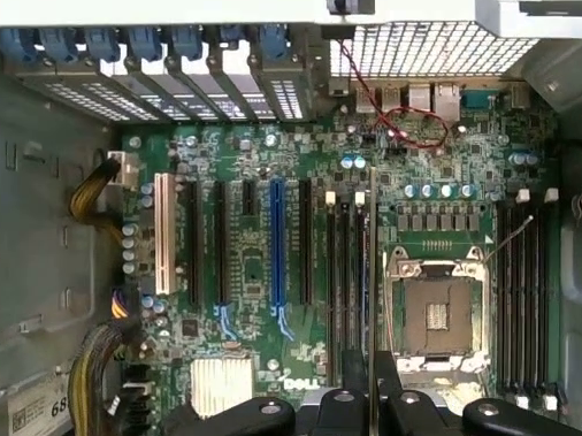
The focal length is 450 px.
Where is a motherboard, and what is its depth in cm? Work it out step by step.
Pixel: (277, 237)
Edge pixels: (124, 270), (527, 247)
Size in the image = sqrt((527 - 124)^2 + (270 - 247)^2) = 404 px
Real size: about 29.3 cm
Distance = focal length * real size / size in the image = 450 * 29.3 / 404 = 32.6 cm
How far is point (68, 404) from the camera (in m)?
0.253
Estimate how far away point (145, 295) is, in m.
0.331
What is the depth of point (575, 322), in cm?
31.5
